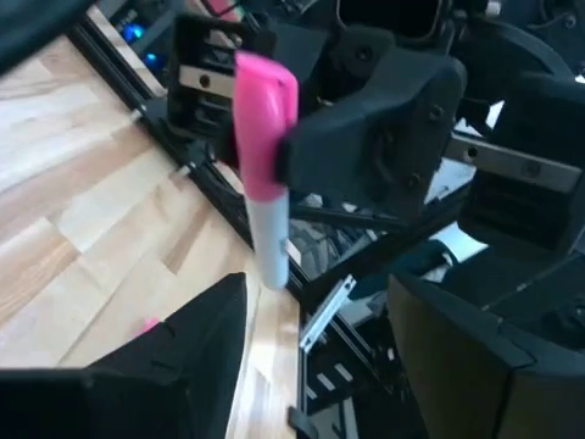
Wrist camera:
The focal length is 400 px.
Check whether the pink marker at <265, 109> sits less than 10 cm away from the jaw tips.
Yes.
